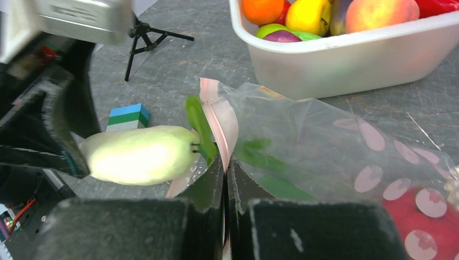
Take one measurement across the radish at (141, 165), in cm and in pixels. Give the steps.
True size ≈ 5.1 cm
Endpoints: (138, 129), (144, 185)
Size in the image = √((144 - 138)² + (185 - 129)²) = 56 px
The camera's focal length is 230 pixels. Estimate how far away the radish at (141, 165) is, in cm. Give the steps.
Depth = focal length · true size / size in the image = 230 · 5.1 / 56 = 20.9 cm
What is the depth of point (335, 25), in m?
0.343
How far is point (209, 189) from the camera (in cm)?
8.7
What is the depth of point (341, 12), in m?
0.344
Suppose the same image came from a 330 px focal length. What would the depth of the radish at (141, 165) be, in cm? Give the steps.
Depth = focal length · true size / size in the image = 330 · 5.1 / 56 = 30.1 cm
